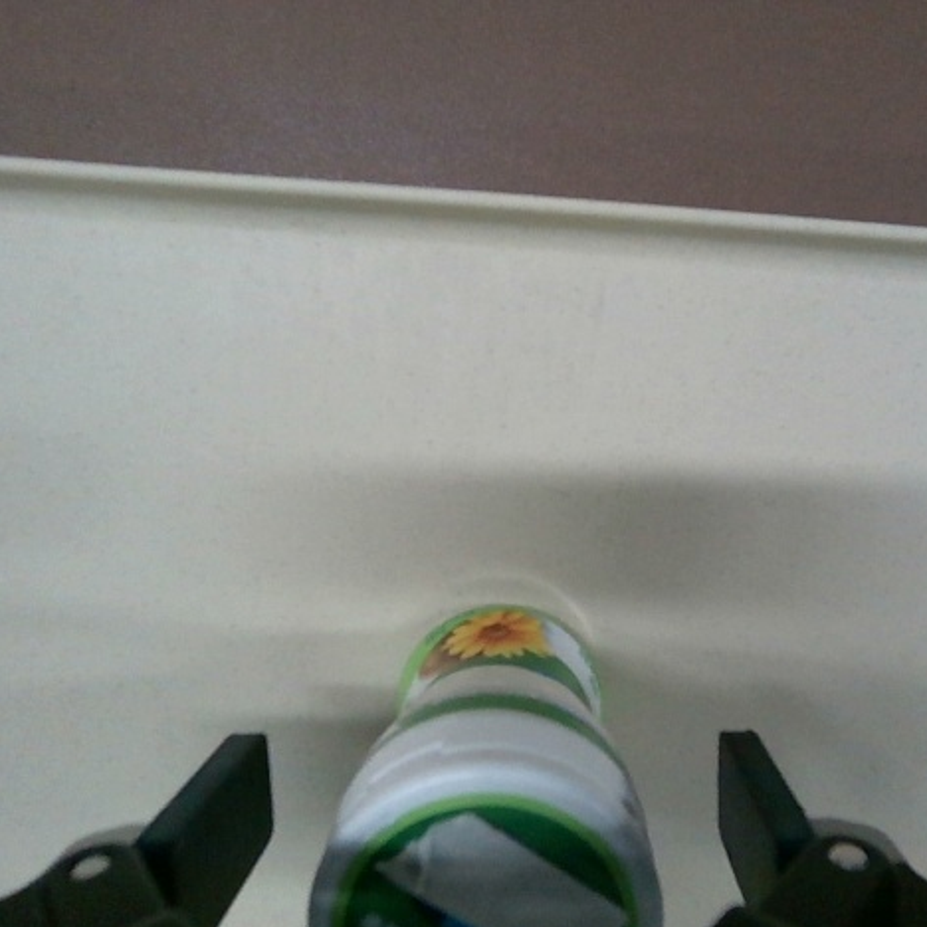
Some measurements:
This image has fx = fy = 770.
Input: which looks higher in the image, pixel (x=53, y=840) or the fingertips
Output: The fingertips.
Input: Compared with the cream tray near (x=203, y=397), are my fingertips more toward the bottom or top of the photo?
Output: Bottom.
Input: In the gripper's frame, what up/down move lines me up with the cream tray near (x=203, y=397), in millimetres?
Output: Up 68mm.
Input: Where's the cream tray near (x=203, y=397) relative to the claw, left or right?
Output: Left.
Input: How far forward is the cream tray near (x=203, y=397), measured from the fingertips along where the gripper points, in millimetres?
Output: Around 37mm.
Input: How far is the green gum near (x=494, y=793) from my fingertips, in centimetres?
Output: Around 4.4cm.
